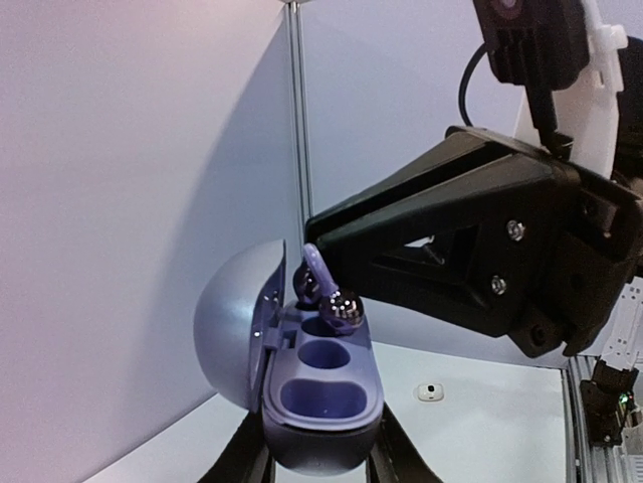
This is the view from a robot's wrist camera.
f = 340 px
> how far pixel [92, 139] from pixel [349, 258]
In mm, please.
Approx. 508 mm.
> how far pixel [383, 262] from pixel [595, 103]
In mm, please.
Approx. 95 mm.
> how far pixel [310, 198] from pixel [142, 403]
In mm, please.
Approx. 662 mm.
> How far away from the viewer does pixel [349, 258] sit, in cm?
Approx. 9.9 cm.
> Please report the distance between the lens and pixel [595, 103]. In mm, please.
Approx. 85 mm.
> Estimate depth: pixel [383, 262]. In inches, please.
Approx. 4.1 in.
